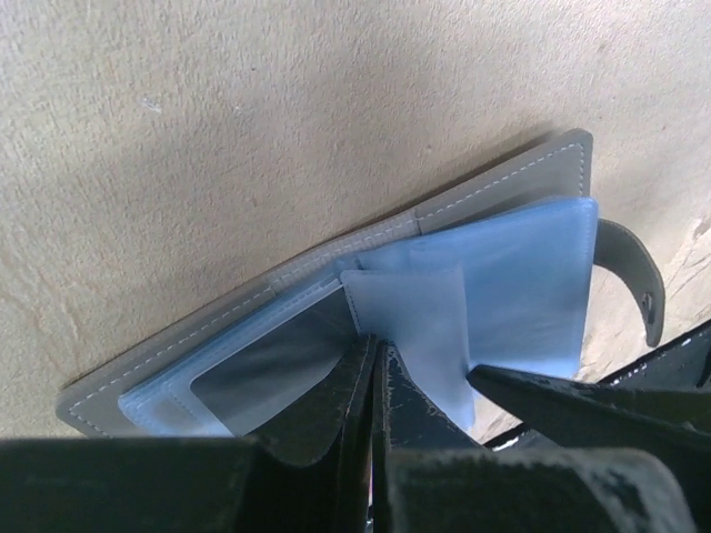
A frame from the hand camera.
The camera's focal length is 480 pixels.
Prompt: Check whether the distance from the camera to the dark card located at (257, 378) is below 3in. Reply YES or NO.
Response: NO

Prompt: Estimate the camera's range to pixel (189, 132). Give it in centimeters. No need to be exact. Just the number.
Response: 10

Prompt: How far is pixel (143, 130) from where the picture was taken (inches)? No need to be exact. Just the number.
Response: 4

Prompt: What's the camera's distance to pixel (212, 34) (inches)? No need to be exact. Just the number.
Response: 4

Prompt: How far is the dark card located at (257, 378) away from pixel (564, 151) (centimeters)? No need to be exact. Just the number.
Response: 12

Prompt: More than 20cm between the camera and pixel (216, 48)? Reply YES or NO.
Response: NO

